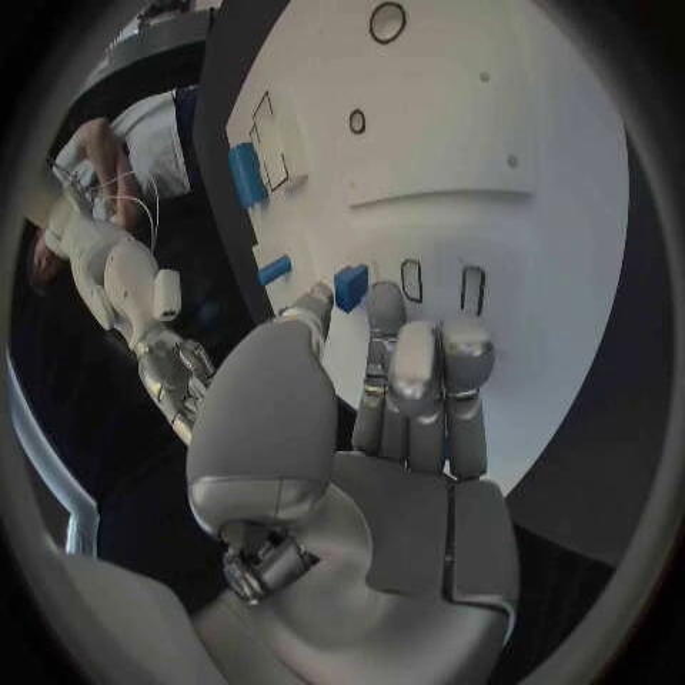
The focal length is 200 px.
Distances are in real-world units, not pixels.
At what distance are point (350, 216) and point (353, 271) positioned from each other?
0.108 ft

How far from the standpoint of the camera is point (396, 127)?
73 mm

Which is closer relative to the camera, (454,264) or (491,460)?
(454,264)

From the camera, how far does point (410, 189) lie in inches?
3.41

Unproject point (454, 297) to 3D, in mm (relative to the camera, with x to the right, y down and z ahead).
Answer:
(61, -20, 98)

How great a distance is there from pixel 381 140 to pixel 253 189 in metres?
0.16

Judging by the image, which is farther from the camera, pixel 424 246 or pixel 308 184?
pixel 308 184

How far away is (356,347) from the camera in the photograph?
0.19 metres

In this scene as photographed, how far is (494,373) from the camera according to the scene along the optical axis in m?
0.10

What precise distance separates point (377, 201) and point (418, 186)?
0.101 ft

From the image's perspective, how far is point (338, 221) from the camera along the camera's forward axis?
13.6cm

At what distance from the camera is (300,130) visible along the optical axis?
0.12 meters

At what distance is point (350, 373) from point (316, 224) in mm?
134

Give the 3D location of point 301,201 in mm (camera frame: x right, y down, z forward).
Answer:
(-39, -101, 155)

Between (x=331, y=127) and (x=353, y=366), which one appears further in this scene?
(x=353, y=366)

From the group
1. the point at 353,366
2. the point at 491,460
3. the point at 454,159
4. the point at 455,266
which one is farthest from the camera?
the point at 353,366

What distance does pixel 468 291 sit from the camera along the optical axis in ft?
0.30

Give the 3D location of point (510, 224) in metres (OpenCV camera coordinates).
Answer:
(0.074, -0.043, 0.063)

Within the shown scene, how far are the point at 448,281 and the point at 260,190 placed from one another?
0.21 meters

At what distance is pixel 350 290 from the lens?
12.6cm

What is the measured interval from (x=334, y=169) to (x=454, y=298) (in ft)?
0.34

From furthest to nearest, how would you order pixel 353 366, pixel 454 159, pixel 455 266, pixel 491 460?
pixel 353 366 > pixel 491 460 > pixel 455 266 > pixel 454 159

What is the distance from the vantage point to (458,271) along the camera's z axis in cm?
9.0
